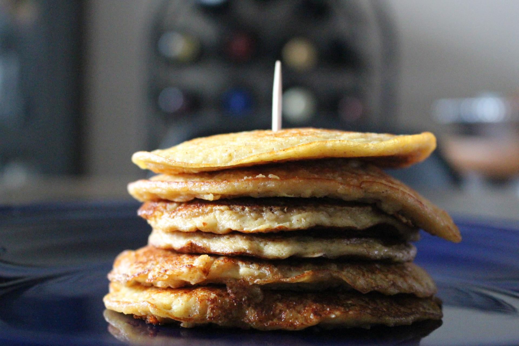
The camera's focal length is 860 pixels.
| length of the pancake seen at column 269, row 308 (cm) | 7.9 |
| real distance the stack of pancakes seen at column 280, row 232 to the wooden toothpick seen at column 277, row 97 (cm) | 5.3 |
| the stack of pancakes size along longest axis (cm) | 8.1 |
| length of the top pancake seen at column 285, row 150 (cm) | 7.3 |
